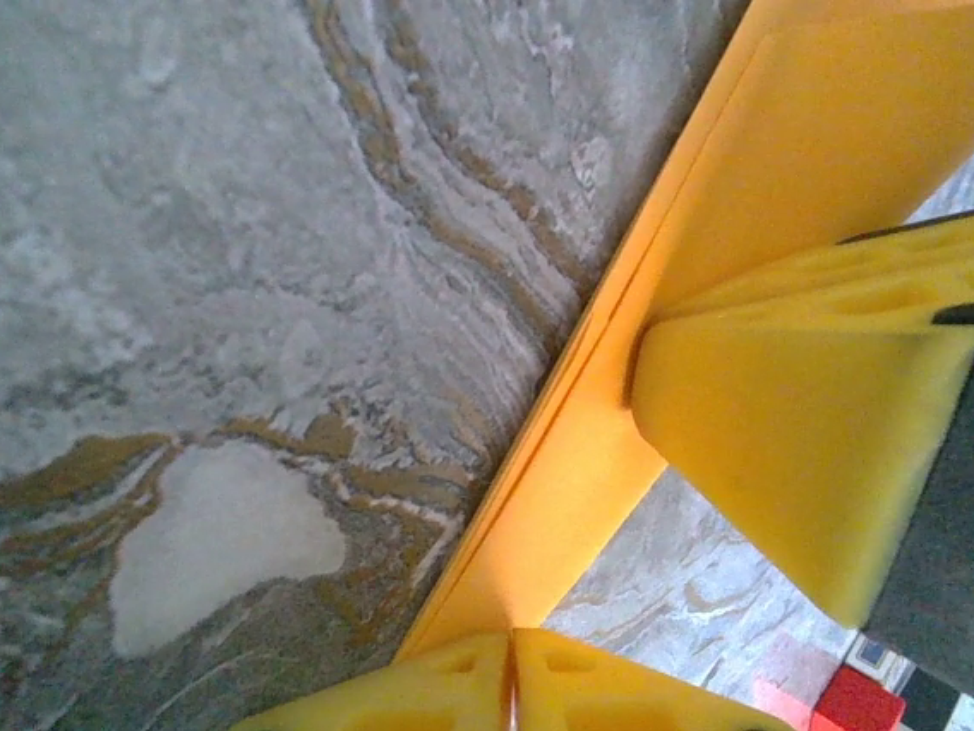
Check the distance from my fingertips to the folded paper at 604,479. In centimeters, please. 3.0
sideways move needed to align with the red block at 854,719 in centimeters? 16.3 right
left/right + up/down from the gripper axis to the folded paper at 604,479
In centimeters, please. 1.4 right and 2.1 up
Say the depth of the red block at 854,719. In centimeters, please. 30.6
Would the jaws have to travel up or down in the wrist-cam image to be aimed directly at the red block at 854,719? down
